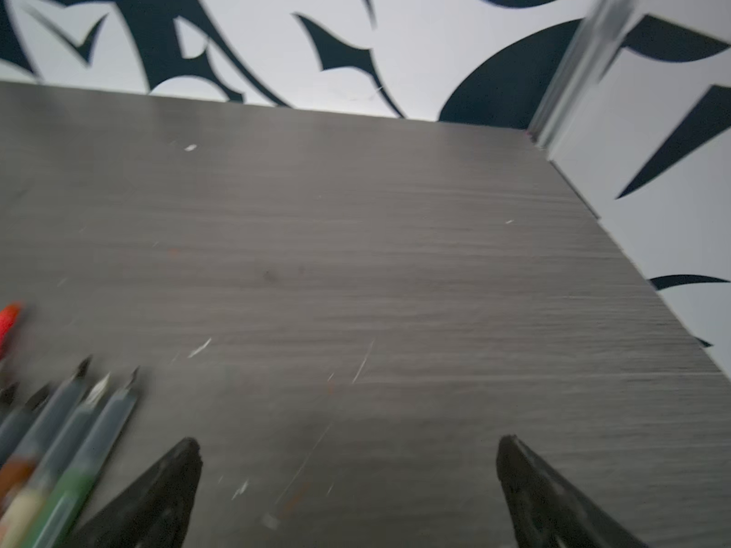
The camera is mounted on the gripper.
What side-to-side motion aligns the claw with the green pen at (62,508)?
Left by 0.112 meters
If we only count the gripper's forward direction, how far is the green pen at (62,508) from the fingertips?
About 0.008 meters
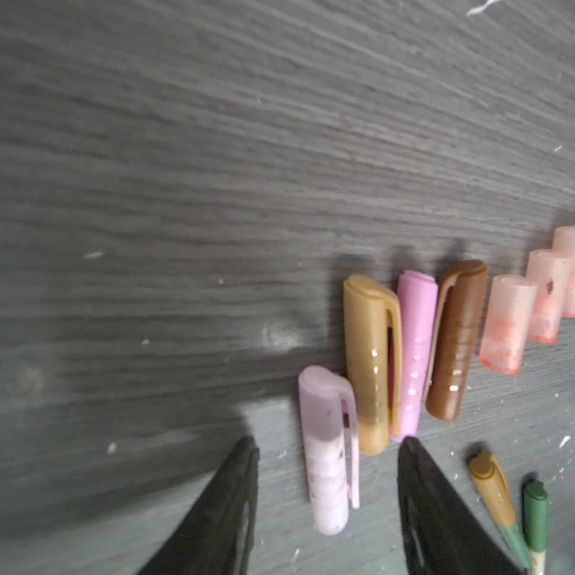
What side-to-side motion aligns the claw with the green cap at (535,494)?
Right by 0.129 meters
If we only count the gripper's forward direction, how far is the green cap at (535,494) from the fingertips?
About 0.055 meters
